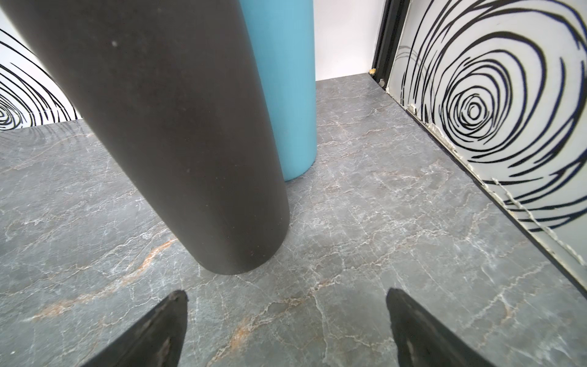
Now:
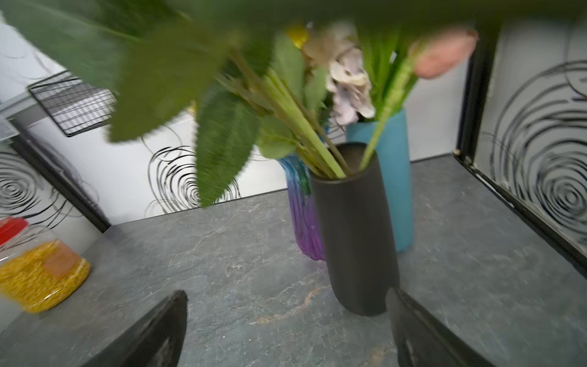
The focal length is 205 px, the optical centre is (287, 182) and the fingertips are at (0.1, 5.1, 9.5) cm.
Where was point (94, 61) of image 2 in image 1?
out of view
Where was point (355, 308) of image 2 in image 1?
[218, 264]
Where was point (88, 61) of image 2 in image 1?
out of view
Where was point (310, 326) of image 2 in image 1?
[141, 305]
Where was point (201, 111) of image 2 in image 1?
out of view
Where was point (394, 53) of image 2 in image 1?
out of view
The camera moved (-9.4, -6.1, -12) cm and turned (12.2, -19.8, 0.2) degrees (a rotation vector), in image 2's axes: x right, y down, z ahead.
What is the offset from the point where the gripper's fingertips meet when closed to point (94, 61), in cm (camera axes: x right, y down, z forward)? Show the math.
Same point in image 1: out of view, so can't triangulate
Estimated depth ~ 8.1 cm
Right of the camera ~ -7.6 cm
Down from the camera ~ -4.5 cm
From the fingertips = (right, down, depth) - fingertips = (-7.6, -4.5, 8.1) - (0.1, 5.1, 9.5) = (-7.7, -9.6, -1.4) cm
Between the fingers? no
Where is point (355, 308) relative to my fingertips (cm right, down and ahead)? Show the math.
Same point in image 1: (218, 264)
Lens distortion: small
With the camera's turn undone = (218, 264) rotated by (-12.2, 19.8, -0.2) degrees = (288, 314)
Disparity in x = 288 - 355 = -67 px
Pixels from centre = 288 - 287 = 1 px
Depth = (focal length * move right - pixels from centre * move ahead) / disparity = (205 * (-9.4) - 1 * (-12)) / (-67) = (-1927 - (-12)) / (-67) = -1915 / (-67) = 28.6 cm
Right of the camera ~ 9.5 cm
Down from the camera ~ 16.3 cm
From the fingertips = (right, down, depth) - fingertips = (9.5, 16.3, 28.6) - (0.1, 5.1, 9.5) = (9.4, 11.2, 19.1) cm
Between the fingers? no
